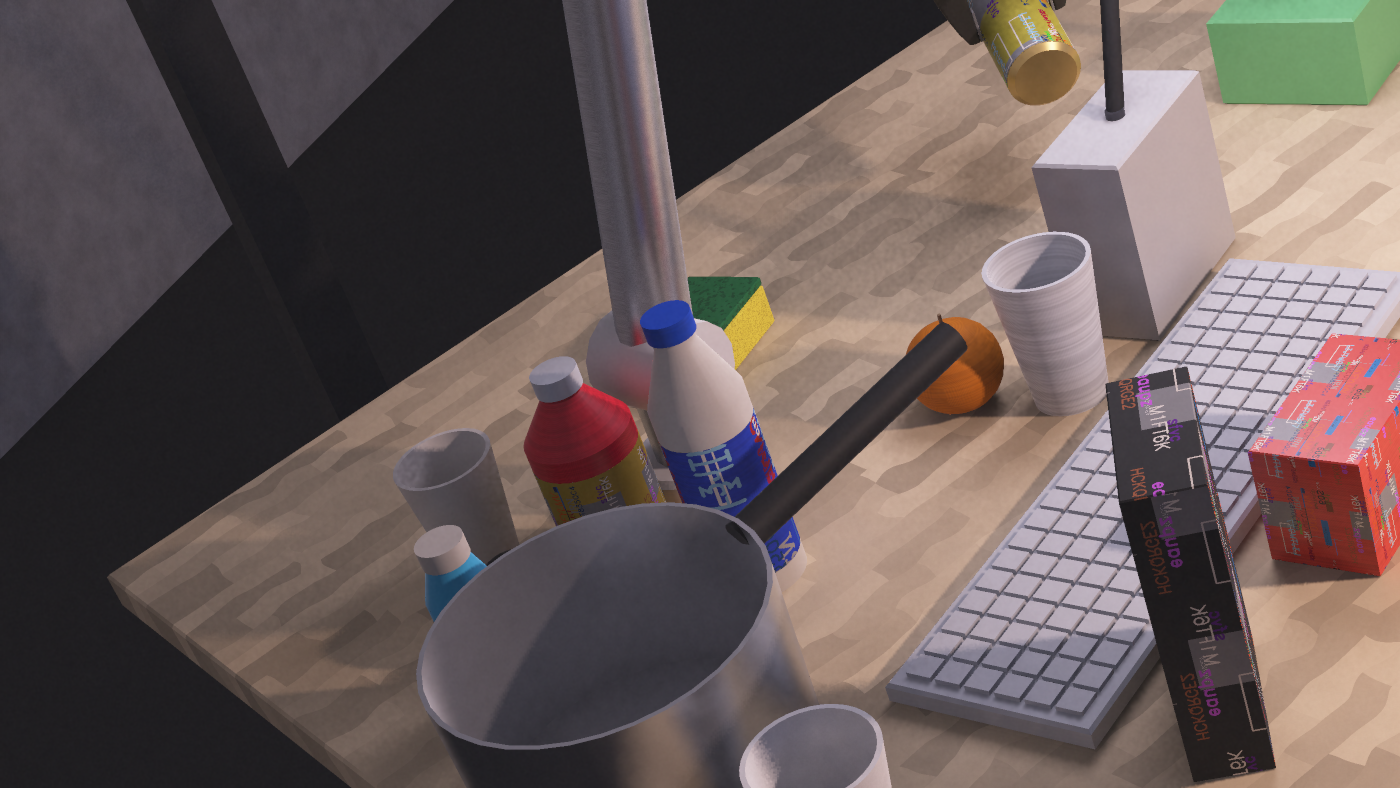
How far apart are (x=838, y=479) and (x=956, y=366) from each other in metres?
0.104

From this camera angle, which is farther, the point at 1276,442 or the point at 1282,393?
the point at 1282,393

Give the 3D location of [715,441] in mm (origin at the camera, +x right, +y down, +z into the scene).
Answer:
(9, 27, 1341)

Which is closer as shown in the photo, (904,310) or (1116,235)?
(1116,235)

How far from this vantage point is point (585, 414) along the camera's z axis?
140.3 cm

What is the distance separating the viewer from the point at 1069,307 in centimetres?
141.3

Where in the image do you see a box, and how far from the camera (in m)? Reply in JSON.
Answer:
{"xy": [1188, 574], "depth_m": 1.091}

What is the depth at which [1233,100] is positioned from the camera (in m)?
1.728

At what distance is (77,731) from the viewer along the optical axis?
3241 mm

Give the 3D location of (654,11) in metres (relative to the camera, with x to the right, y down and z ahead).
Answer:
(-0.094, -0.791, 4.806)

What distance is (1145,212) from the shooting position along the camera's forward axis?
146.5 centimetres

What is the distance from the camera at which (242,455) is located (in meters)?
3.761

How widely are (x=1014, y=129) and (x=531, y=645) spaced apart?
0.678m

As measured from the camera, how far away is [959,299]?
5.315 ft

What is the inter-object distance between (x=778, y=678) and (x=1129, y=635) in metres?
0.193

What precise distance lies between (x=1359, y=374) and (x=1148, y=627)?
0.602ft

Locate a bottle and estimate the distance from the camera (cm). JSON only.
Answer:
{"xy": [710, 429], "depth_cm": 133.7}

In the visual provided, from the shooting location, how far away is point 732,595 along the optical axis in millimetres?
1319

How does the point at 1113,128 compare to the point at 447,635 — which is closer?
the point at 447,635
